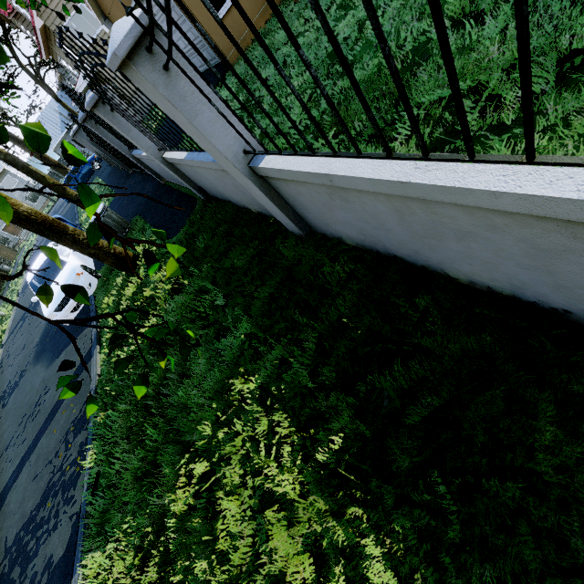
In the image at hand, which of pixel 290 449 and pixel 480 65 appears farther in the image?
pixel 480 65

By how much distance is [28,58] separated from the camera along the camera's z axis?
2447cm

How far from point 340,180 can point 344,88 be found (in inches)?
126

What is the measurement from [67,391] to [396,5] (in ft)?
22.9

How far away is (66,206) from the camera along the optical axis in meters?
27.8

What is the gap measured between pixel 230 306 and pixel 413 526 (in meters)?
3.15

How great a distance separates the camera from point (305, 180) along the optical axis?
2.46m

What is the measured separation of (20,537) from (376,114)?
28.8ft

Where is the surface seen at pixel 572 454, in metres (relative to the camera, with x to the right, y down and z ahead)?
(1.56, 0.91, 1.63)

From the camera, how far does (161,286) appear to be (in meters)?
5.58

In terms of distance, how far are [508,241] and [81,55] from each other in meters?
4.65

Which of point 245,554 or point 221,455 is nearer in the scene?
point 245,554

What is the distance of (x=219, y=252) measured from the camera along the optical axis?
5.36 m

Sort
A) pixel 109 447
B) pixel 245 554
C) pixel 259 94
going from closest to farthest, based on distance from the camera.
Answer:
pixel 245 554 < pixel 109 447 < pixel 259 94

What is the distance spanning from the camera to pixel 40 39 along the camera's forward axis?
18.7 metres

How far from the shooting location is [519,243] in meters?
1.54

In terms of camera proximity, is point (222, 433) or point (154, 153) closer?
point (222, 433)

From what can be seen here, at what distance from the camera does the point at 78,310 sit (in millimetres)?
8383

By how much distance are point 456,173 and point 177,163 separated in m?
5.35

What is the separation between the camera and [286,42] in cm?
726

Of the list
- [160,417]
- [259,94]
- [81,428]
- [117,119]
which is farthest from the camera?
[259,94]

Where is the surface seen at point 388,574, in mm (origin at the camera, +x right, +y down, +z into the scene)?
(600, 1761, 1820)

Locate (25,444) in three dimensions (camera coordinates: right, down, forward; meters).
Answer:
(-6.35, 3.64, 6.95)
